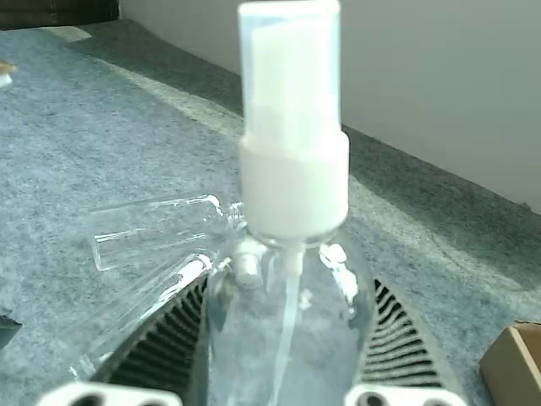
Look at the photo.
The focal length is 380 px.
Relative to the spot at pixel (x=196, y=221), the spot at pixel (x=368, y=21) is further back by 0.126 metres.
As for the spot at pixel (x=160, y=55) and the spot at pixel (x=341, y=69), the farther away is the spot at pixel (x=160, y=55).
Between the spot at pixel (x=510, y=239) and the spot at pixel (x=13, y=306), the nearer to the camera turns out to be the spot at pixel (x=13, y=306).
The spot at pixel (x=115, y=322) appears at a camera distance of 0.225 metres.
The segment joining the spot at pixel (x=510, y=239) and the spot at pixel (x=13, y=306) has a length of 0.397 metres.
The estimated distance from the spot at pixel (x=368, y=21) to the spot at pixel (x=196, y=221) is 0.303 metres.
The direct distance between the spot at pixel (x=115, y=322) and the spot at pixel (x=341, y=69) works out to 0.385 metres.
